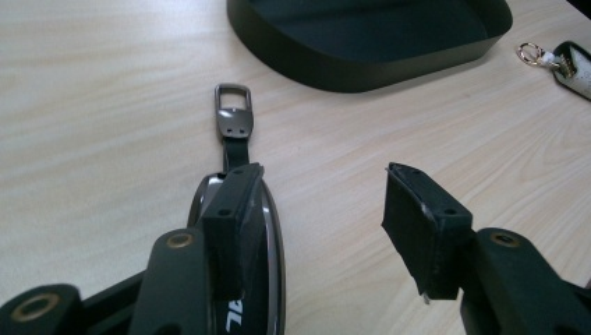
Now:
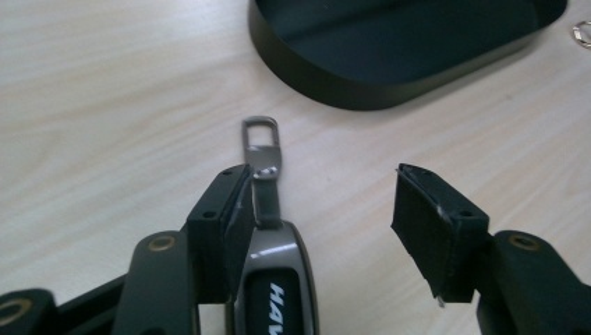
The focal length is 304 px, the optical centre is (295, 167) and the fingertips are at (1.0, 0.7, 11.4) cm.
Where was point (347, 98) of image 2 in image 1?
[319, 75]
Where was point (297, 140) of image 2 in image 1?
[269, 110]
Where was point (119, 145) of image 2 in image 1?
[82, 97]
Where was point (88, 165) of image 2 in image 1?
[45, 111]
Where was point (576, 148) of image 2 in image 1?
[526, 143]
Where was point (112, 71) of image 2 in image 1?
[82, 30]
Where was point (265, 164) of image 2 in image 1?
[236, 126]
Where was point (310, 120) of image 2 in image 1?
[282, 94]
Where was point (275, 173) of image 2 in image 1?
[245, 134]
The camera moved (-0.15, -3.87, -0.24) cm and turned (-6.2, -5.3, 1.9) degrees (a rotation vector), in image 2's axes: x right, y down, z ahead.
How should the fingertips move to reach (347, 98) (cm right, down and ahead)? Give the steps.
Match in image 1: (319, 75)
Lens distortion: small
With the camera's turn undone = (319, 75) rotated by (6.2, 5.3, -1.9) degrees = (345, 35)
Disparity in y = 35 - 98 = -63 px
Pixels from centre = 35 - 167 = -132 px
Depth = (focal length * move down - pixels from centre * move ahead) / disparity = (304 * (-3.87) - (-132) * (-0.24)) / (-63) = (-1176.48 - 31.68) / (-63) = -1208.16 / (-63) = 19.2 cm
Right of the camera = (x - centre x) * depth / focal length = (347 - 295) * 19.2 / 304 = 3.3 cm
Down from the camera = (y - centre y) * depth / focal length = (98 - 167) * 19.2 / 304 = -4.4 cm
Offset = (right, down, depth) - fingertips = (3.3, -4.4, 19.2) - (1.0, 0.7, 11.4) = (2.3, -5.1, 7.8) cm
Would closing now pinch that exact spot? no
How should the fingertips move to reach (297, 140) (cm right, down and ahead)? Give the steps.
Match in image 1: (269, 110)
Lens distortion: small
With the camera's turn undone = (269, 110) rotated by (6.2, 5.3, -1.9) degrees = (294, 76)
Disparity in y = 76 - 140 = -64 px
Pixels from centre = 76 - 167 = -91 px
Depth = (focal length * move down - pixels from centre * move ahead) / disparity = (304 * (-3.87) - (-91) * (-0.24)) / (-64) = (-1176.48 - 21.84) / (-64) = -1198.32 / (-64) = 18.7 cm
Right of the camera = (x - centre x) * depth / focal length = (297 - 295) * 18.7 / 304 = 0.1 cm
Down from the camera = (y - centre y) * depth / focal length = (140 - 167) * 18.7 / 304 = -1.7 cm
Offset = (right, down, depth) - fingertips = (0.1, -1.7, 18.7) - (1.0, 0.7, 11.4) = (-0.9, -2.4, 7.3) cm
Would closing now pinch that exact spot? no
